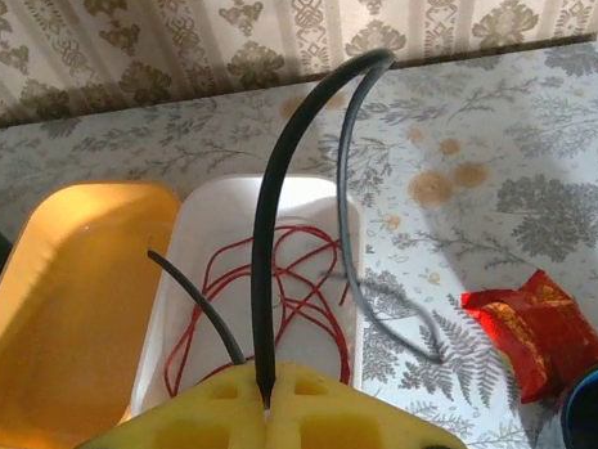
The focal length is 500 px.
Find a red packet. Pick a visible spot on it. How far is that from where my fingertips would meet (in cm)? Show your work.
Where the fingertips would meet: pixel (264, 391), depth ~ 9.3 cm
Red packet: pixel (535, 326), depth ~ 36.7 cm
Forward = object depth - fingertip depth = 36.7 - 9.3 = 27.4 cm
Right of the fingertips ~ 20.3 cm
Down from the fingertips ~ 5.7 cm
Total distance = sqrt(forward**2 + right**2 + down**2) = sqrt(27.4**2 + 20.3**2 + 5.7**2) = 34.6 cm
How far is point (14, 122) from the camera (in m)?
0.695
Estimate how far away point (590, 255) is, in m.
0.419
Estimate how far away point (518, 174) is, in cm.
47.5
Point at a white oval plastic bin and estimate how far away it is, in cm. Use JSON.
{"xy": [216, 216], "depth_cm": 48.1}
